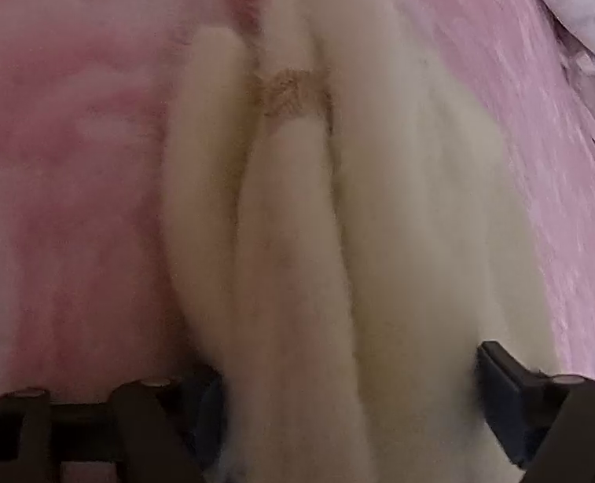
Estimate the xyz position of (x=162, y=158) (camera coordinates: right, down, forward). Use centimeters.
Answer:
(-3.5, -2.1, 14.9)

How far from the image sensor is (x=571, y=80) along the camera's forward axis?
97.8 centimetres

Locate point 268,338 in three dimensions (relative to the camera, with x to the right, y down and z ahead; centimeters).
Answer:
(-0.6, 2.0, 12.1)

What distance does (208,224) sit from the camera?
13.7 cm

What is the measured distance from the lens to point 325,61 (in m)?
0.148

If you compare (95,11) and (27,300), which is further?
(95,11)

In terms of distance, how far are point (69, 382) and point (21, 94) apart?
0.062 m

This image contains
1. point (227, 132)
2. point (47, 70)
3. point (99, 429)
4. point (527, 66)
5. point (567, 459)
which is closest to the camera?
point (567, 459)

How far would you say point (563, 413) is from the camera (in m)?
0.085

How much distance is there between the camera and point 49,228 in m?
0.119

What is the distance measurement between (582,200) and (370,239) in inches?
34.72

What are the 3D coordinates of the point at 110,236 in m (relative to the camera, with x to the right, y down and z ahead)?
(-0.044, -0.001, 0.133)

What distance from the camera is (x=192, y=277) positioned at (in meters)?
0.135

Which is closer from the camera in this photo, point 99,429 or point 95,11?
point 99,429

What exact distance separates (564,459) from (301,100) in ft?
0.332

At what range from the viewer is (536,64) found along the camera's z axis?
0.725 m

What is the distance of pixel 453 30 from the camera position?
1.445 ft

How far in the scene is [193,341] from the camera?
147mm

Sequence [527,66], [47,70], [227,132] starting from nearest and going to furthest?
[47,70], [227,132], [527,66]

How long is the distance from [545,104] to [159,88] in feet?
2.315

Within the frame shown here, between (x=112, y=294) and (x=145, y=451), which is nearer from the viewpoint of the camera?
(x=145, y=451)

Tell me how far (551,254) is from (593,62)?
1.678 feet

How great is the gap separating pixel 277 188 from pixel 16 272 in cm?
6.0
